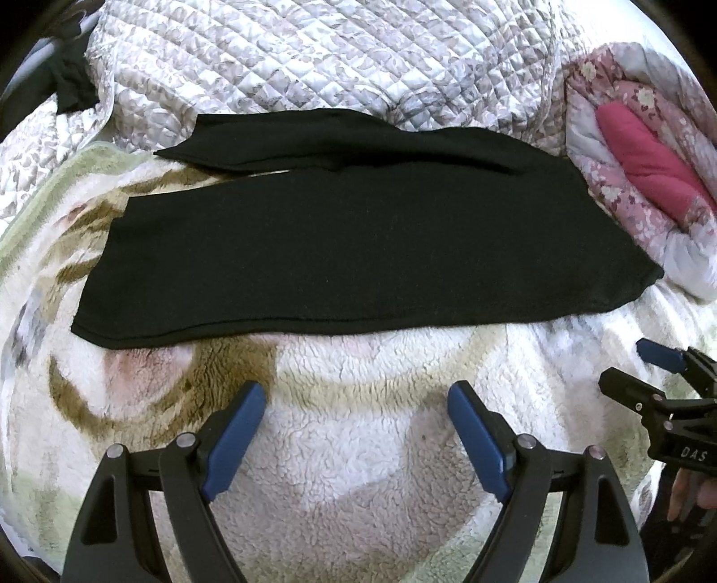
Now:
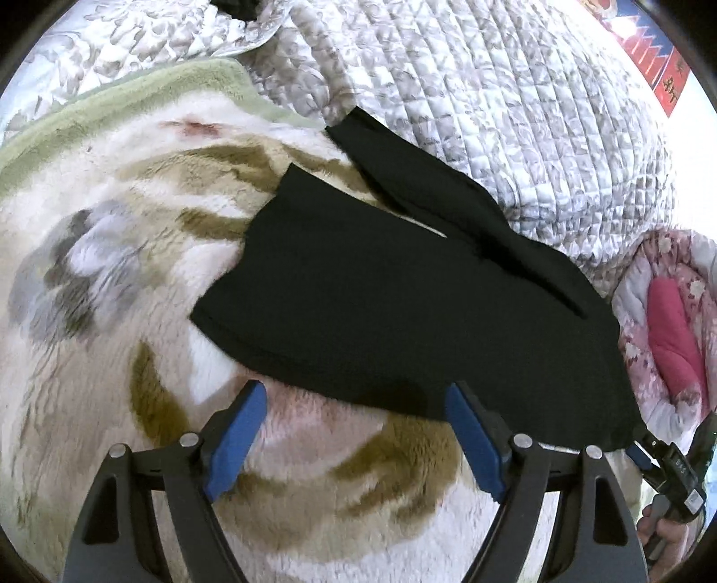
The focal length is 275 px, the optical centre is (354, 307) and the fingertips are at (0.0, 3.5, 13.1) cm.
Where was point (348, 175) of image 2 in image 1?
[183, 175]
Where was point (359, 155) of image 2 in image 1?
[192, 154]
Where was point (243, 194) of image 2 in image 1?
[95, 240]
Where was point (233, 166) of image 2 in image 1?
[88, 226]
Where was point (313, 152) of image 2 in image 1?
[147, 178]
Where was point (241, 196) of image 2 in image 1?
[95, 241]
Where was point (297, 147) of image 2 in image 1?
[133, 182]
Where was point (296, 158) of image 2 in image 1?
[134, 191]
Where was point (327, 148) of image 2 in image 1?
[159, 167]
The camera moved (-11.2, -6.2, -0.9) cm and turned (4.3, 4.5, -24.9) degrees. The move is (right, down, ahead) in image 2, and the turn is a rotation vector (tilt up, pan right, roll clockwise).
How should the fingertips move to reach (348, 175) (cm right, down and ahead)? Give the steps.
In image 1: (183, 175)
Lens distortion: too large to triangulate
Depth ≈ 21.8 cm
Right of the camera ≈ -0.4 cm
Down from the camera ≈ -11.4 cm
From the fingertips = (right, down, depth) - fingertips = (-0.4, -11.4, 21.8) - (0.0, 3.5, 13.1) = (-0.4, -14.9, 8.7) cm
Between the fingers? no
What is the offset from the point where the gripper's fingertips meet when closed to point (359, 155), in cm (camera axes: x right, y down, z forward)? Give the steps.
In image 1: (192, 154)
Lens distortion: too large to triangulate
Depth ≈ 22.5 cm
Right of the camera ≈ 0.5 cm
Down from the camera ≈ -13.9 cm
From the fingertips = (right, down, depth) - fingertips = (0.5, -13.9, 22.5) - (0.0, 3.5, 13.1) = (0.5, -17.4, 9.4) cm
Between the fingers? no
